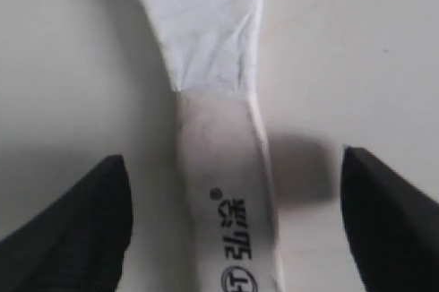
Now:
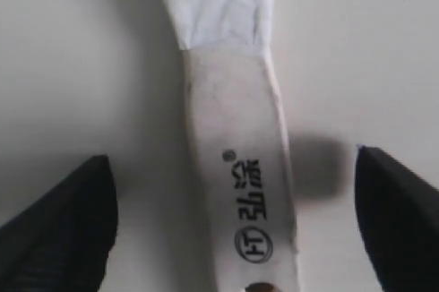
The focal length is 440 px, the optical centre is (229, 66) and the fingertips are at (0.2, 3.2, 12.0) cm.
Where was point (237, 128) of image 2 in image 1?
[223, 167]
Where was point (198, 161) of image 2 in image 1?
[187, 196]
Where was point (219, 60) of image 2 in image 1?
[208, 102]
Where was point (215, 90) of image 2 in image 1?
[203, 130]
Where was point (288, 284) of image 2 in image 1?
out of view
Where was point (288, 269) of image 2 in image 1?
out of view
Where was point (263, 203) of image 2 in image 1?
[248, 243]
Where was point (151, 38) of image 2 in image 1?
[150, 81]
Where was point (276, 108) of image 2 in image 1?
[260, 150]
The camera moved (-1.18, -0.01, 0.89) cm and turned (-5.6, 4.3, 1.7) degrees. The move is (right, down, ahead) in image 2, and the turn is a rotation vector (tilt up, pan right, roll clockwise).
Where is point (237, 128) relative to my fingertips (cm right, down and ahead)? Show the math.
Same point in image 1: (223, 167)
Lens distortion: small
With the camera's turn undone = (223, 167) rotated by (5.6, -4.3, -1.7) degrees = (193, 123)
Shift in x = 193 - 237 = -44 px
Pixels from centre = 193 - 229 = -36 px
Depth = (focal length × move right - pixels from centre × move ahead) / shift = (440 × (-1.18) - (-36) × 0.89) / (-44) = (-519.2 - (-32.04)) / (-44) = -487.16 / (-44) = 11.1 cm
Right of the camera = (x - centre x) × depth / focal length = (237 - 229) × 11.1 / 440 = 0.2 cm
Down from the camera = (y - centre y) × depth / focal length = (128 - 66) × 11.1 / 440 = 1.6 cm
From the fingertips = (right, down, depth) - fingertips = (0.2, 1.6, 11.1) - (0.2, 3.2, 12.0) = (0.0, -1.6, -0.9) cm
Would the fingertips close on that exact spot? no
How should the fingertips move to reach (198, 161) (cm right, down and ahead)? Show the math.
Same point in image 1: (187, 196)
Lens distortion: small
With the camera's turn undone = (187, 196) rotated by (5.6, -4.3, -1.7) degrees = (158, 153)
Shift in x = 158 - 198 = -40 px
Pixels from centre = 158 - 229 = -71 px
Depth = (focal length × move right - pixels from centre × move ahead) / shift = (440 × (-1.18) - (-71) × 0.89) / (-40) = (-519.2 - (-63.19)) / (-40) = -456.01 / (-40) = 11.4 cm
Right of the camera = (x - centre x) × depth / focal length = (198 - 229) × 11.4 / 440 = -0.8 cm
Down from the camera = (y - centre y) × depth / focal length = (161 - 66) × 11.4 / 440 = 2.5 cm
From the fingertips = (right, down, depth) - fingertips = (-0.8, 2.5, 11.4) - (0.2, 3.2, 12.0) = (-1.0, -0.7, -0.6) cm
Would the fingertips close on that exact spot? yes
